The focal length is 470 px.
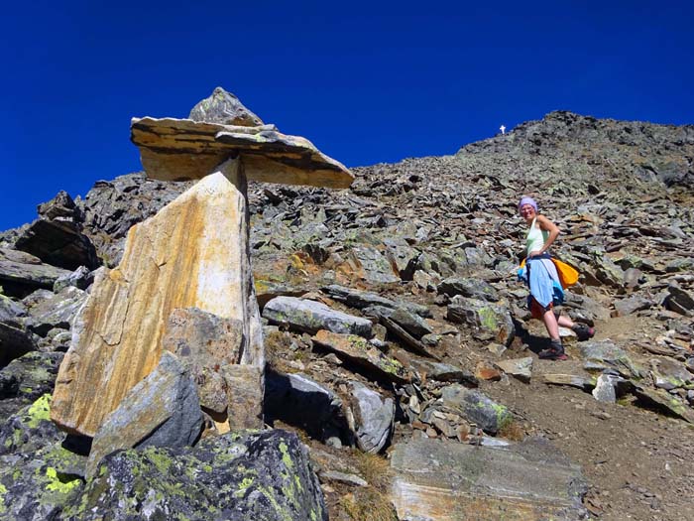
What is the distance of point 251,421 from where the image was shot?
158 inches

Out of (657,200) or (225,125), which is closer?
(225,125)

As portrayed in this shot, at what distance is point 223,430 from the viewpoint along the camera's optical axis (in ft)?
12.8

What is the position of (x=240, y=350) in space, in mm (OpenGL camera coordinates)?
(-1021, -864, -4527)

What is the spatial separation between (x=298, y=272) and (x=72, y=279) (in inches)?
190

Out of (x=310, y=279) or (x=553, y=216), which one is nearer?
(x=310, y=279)

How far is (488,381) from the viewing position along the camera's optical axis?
7504 millimetres

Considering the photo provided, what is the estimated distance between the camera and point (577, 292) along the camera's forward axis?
12.0 metres

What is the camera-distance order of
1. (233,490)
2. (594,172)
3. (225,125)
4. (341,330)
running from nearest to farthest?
(233,490) < (225,125) < (341,330) < (594,172)

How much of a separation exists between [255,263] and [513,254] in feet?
26.6

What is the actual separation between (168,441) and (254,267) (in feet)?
27.4

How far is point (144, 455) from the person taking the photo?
289cm

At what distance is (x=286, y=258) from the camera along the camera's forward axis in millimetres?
12625

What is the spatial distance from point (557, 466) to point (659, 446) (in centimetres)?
160

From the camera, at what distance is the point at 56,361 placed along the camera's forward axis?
19.0ft

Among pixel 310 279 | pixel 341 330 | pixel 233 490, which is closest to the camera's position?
pixel 233 490

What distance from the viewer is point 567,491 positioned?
4840 millimetres

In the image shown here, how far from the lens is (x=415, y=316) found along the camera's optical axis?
859 cm

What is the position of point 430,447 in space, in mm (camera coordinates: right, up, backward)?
(975, -2168, -5500)

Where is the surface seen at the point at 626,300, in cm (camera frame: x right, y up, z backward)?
(652, -93, -1105)

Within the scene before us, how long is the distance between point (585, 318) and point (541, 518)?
6780 mm

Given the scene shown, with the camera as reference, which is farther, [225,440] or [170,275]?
[170,275]

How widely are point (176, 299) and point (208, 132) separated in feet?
6.96
